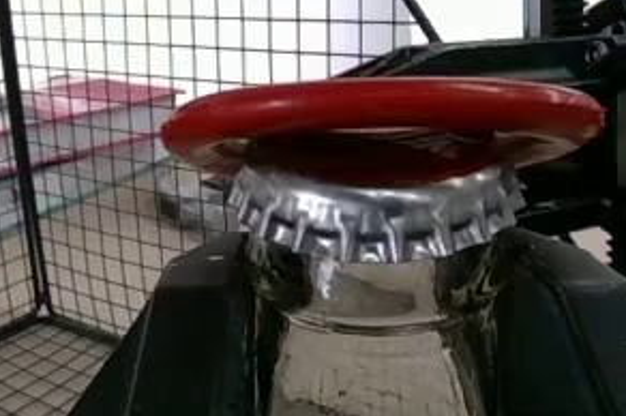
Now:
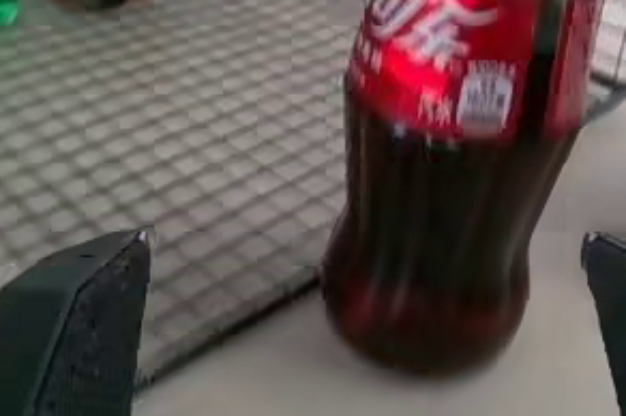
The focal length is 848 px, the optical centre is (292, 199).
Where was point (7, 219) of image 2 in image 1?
out of view
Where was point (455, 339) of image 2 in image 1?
out of view
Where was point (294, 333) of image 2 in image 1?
out of view
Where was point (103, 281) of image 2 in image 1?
on the gripper
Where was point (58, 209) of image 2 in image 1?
out of view
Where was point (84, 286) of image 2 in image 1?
on the gripper
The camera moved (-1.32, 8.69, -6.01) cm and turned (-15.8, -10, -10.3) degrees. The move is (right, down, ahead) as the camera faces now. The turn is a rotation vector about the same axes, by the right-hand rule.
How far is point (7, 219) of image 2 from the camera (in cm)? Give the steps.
Same point in image 1: out of view, so can't triangulate
Depth ≈ 26.7 cm
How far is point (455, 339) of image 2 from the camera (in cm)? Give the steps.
Same point in image 1: out of view, so can't triangulate
Depth ≈ 22.2 cm
